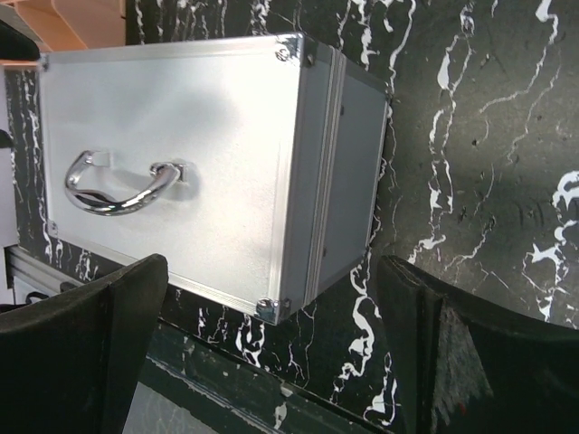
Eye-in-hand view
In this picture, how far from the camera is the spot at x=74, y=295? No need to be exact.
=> 9 cm
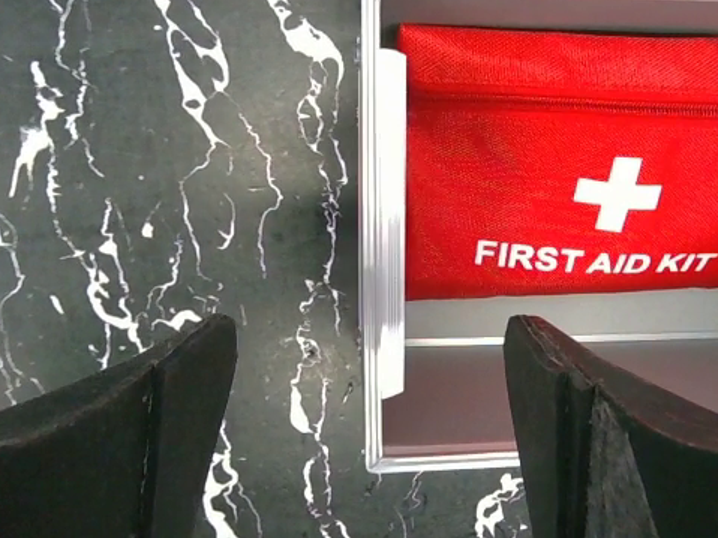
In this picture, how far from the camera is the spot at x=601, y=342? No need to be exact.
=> 31 cm
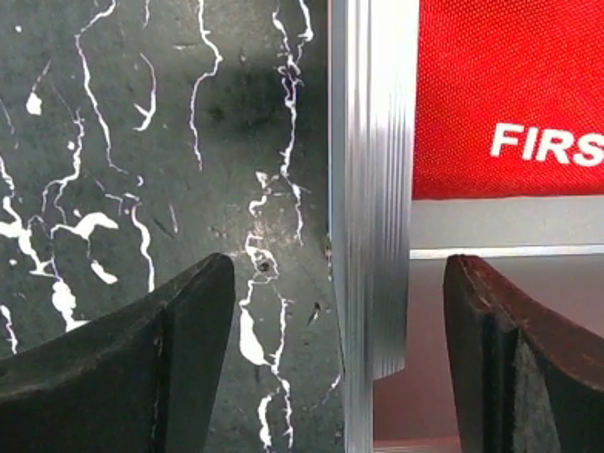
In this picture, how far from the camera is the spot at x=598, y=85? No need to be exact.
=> 18 cm
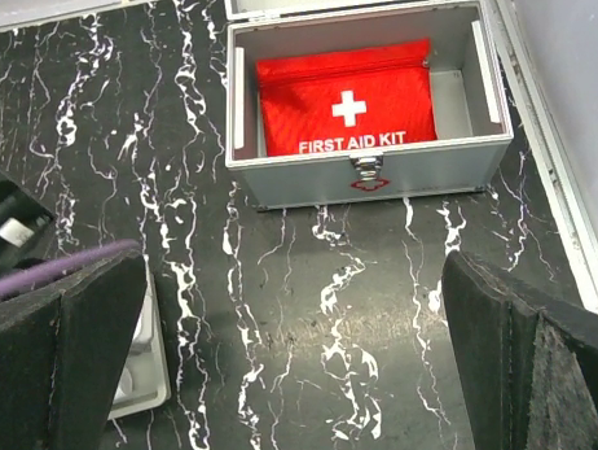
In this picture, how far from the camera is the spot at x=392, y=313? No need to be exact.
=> 51 cm
